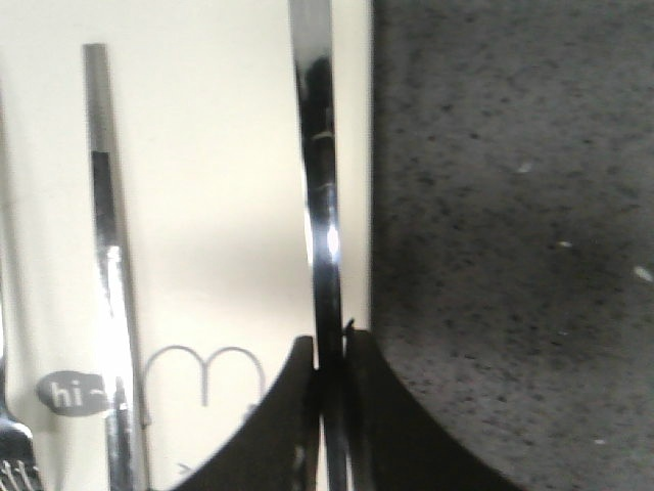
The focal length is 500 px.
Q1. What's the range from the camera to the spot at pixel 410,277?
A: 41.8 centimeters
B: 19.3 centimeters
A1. B: 19.3 centimeters

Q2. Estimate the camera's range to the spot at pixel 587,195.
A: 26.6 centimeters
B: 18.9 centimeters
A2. B: 18.9 centimeters

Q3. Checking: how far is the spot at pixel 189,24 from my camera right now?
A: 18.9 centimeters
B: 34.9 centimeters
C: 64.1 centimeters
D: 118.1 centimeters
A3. A: 18.9 centimeters

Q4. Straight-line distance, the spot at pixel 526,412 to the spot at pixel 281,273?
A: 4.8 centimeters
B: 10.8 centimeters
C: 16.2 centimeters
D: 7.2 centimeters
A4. B: 10.8 centimeters

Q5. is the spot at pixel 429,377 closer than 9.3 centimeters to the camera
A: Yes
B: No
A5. B: No

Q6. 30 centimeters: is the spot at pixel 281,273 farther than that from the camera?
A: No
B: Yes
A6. A: No

